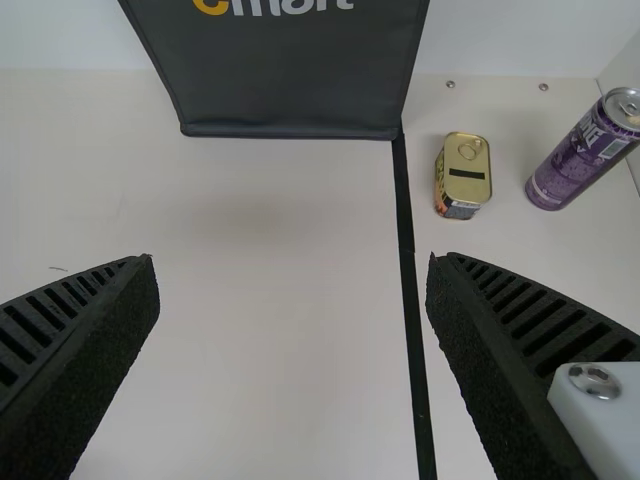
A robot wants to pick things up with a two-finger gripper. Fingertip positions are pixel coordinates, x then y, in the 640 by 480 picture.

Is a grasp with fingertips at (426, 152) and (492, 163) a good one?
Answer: Yes

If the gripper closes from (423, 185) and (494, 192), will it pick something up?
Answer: Yes

